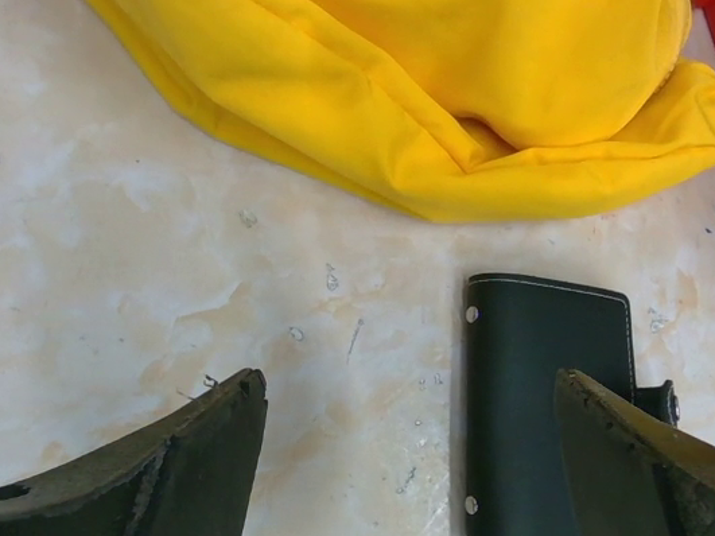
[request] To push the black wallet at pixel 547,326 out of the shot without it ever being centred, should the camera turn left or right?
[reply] Left
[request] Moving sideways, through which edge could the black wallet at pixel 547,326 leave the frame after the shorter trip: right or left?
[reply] Right
